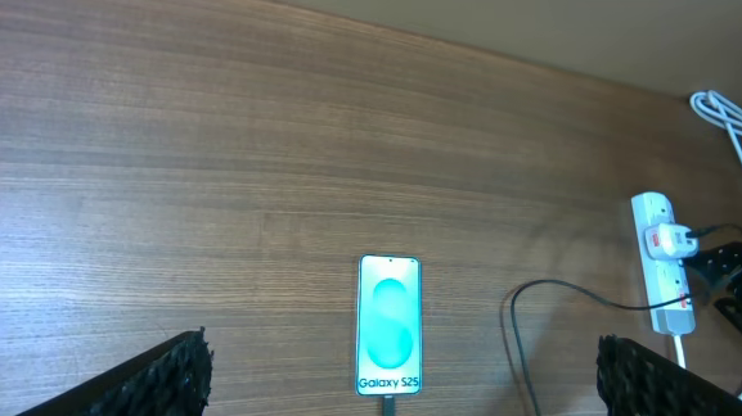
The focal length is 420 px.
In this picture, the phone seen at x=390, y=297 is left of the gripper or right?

Left.

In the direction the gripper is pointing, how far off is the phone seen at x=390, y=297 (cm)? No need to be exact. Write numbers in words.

Thirty centimetres.

